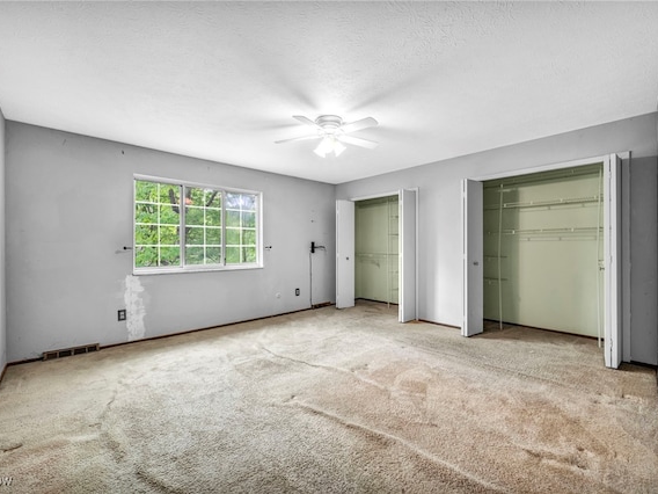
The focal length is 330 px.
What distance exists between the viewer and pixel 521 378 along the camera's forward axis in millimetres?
3147

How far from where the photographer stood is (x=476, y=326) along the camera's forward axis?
185 inches

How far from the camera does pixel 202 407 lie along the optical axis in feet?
8.27

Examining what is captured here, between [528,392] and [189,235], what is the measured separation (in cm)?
446

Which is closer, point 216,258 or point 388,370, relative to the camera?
point 388,370

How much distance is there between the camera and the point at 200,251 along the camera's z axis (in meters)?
4.95

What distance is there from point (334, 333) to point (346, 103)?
9.84 ft

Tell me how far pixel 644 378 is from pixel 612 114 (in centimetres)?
258

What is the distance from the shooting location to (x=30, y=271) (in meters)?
3.48

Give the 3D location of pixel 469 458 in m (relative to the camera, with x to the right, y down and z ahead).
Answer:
(0.82, 1.23, 1.96)

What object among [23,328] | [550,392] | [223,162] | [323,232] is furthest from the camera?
[323,232]

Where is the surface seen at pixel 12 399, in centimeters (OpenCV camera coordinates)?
(-258, 124, 261)

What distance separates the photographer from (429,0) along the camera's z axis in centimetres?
181

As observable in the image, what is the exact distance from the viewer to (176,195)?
185 inches

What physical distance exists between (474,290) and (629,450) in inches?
105

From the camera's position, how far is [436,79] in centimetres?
264

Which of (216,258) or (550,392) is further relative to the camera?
(216,258)

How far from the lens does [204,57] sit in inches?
89.9

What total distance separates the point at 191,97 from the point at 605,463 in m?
3.91

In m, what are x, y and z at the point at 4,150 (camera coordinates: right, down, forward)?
(-3.36, -1.00, 3.31)

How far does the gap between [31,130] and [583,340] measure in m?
7.02

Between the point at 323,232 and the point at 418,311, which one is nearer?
the point at 418,311

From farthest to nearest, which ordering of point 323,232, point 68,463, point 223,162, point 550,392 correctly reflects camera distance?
point 323,232, point 223,162, point 550,392, point 68,463
